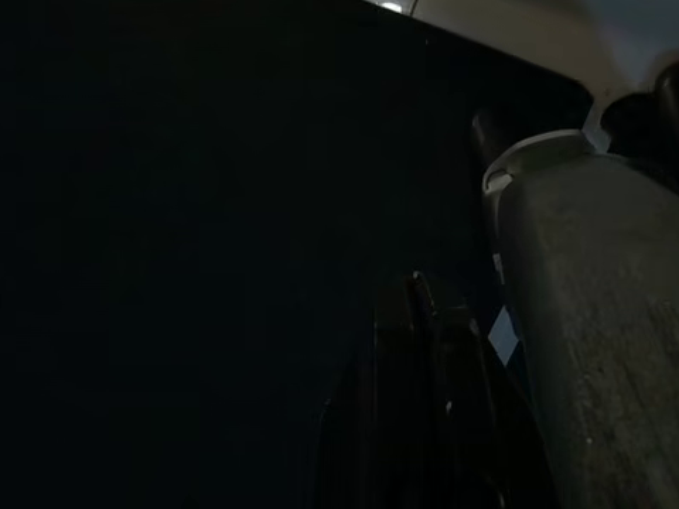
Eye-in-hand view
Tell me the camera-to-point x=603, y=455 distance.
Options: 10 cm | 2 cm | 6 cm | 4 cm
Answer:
10 cm
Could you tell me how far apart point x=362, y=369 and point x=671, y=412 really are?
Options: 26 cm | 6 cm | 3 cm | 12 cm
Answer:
6 cm
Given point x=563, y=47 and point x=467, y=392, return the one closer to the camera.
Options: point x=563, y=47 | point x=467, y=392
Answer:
point x=467, y=392
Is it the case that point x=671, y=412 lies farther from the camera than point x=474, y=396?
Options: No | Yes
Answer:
Yes
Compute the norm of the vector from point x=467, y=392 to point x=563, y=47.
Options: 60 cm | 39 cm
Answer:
60 cm
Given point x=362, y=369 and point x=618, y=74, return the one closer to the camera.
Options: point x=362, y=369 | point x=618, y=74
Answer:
point x=362, y=369
